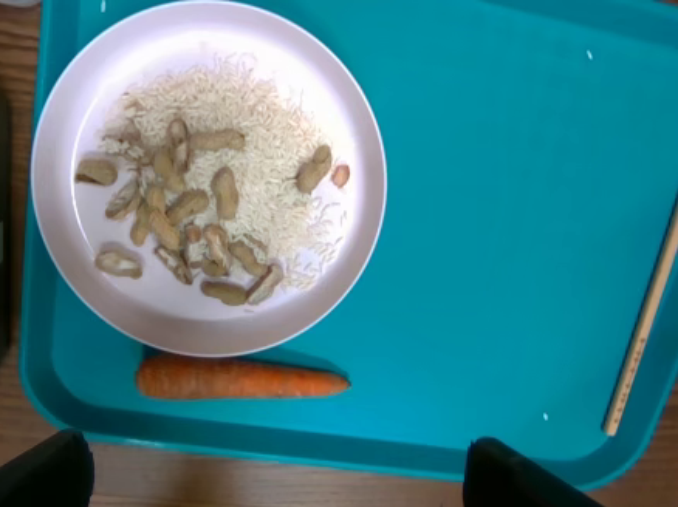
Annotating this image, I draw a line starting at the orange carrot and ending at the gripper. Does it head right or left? right
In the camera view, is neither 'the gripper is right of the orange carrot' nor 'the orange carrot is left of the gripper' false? yes
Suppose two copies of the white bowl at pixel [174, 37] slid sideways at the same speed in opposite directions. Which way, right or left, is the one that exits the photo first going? left
